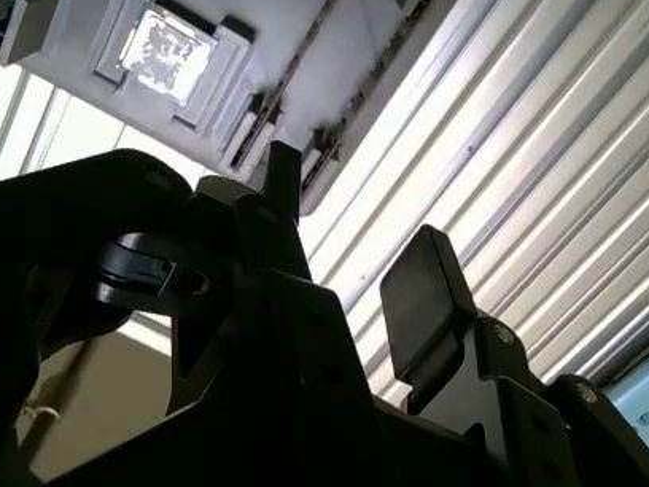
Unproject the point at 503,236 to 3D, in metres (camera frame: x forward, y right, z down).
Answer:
(0.360, 0.103, -0.004)

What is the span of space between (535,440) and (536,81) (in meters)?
0.27

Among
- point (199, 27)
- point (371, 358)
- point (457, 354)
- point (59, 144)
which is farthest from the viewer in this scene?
point (371, 358)

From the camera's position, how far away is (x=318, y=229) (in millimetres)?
362

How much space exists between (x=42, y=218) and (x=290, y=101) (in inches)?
9.34

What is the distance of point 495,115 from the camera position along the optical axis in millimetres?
325

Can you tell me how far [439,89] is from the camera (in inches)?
12.55

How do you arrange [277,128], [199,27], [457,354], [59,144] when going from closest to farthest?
[457,354] → [199,27] → [277,128] → [59,144]

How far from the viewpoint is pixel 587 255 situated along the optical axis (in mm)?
366

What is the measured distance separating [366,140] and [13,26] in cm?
17.3

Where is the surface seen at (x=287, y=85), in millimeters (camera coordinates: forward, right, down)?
(308, -18, -78)

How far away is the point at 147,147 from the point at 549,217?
0.741ft

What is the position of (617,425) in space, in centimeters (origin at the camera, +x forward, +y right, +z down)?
(10.4, 4.9, 3.0)

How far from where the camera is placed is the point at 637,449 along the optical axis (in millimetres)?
99

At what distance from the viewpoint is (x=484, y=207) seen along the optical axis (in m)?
0.35

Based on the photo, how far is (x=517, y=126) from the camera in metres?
0.33

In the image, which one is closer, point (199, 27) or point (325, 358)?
point (325, 358)

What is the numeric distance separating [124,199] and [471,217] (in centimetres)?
27.9

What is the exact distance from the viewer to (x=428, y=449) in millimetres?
85

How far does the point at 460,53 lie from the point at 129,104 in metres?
0.17

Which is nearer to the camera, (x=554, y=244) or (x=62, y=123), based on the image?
(x=62, y=123)

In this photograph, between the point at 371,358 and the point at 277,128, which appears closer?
the point at 277,128

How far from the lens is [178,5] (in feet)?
0.97
